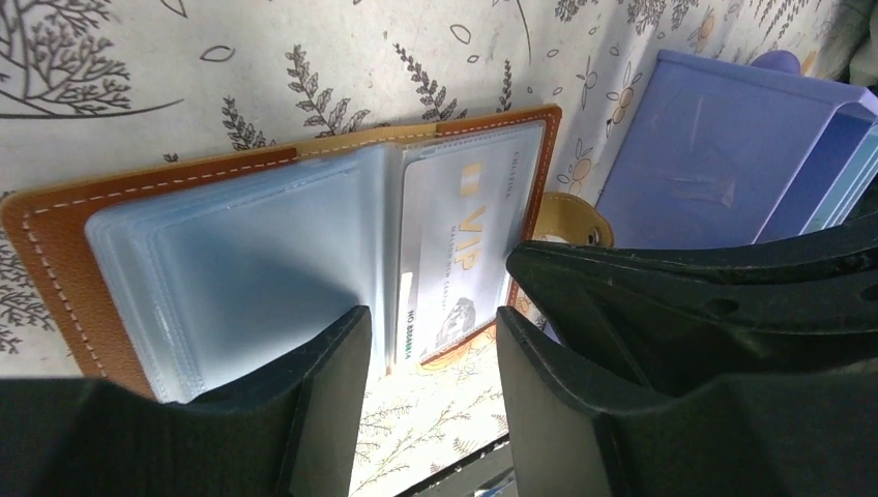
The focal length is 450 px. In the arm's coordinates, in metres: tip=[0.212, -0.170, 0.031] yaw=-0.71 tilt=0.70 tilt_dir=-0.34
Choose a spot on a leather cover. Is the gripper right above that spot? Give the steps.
Leather cover: pixel (47, 212)
Going straight down, the gripper lands at: (410, 287)
Gap right in the image ≈ -0.081 m
Gap up in the image ≈ 0.059 m
Image right, in the arm's axes = (cos(yaw), sin(yaw)) = (cos(-0.71), sin(-0.71)) = (0.758, -0.652)
Image up, in the arm's axes = (-sin(yaw), cos(yaw)) = (0.652, 0.758)
Move = gap right * image right + gap up * image up = -0.081 * (0.758, -0.652) + 0.059 * (0.652, 0.758) = (-0.023, 0.098) m
Target = tip + move = (0.212, -0.170) + (-0.023, 0.098) = (0.189, -0.072) m
Distance to move = sqrt((-0.023)^2 + 0.098^2) = 0.101 m
Lined up (within 0.02 m)? 0.101 >= 0.02, so no
